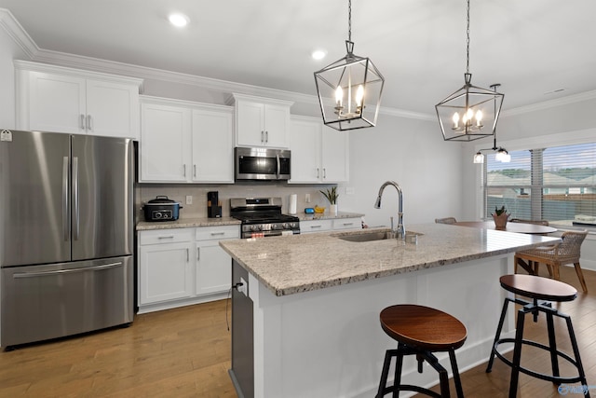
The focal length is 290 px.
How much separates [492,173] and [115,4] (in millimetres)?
6403

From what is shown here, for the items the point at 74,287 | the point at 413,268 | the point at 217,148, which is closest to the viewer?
the point at 413,268

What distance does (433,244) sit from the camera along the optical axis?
6.25 ft

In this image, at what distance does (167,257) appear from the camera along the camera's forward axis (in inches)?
122

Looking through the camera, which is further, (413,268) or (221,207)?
(221,207)

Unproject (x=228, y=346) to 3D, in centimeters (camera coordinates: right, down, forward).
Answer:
(-57, 122, 243)

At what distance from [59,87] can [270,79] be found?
224 cm

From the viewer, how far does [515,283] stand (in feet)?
6.23

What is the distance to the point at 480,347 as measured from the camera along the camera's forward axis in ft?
7.10

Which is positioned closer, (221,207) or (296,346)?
(296,346)

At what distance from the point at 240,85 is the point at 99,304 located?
120 inches

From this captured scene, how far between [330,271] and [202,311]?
2.34 meters

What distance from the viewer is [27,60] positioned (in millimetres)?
2973

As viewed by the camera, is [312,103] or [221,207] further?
[312,103]

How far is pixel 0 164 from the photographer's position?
231cm

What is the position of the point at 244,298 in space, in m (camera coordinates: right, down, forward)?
(-0.30, 0.56, 1.65)

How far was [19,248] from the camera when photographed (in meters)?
2.38

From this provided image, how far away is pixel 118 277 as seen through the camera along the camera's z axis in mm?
2734

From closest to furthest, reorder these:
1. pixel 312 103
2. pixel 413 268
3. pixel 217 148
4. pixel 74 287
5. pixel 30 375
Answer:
pixel 413 268
pixel 30 375
pixel 74 287
pixel 217 148
pixel 312 103

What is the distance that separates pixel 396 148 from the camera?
5410mm

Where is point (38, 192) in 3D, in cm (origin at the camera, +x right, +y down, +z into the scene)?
(-213, -5, 242)

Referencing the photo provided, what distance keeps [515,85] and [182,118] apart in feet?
14.7

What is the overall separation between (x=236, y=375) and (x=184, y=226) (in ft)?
5.60
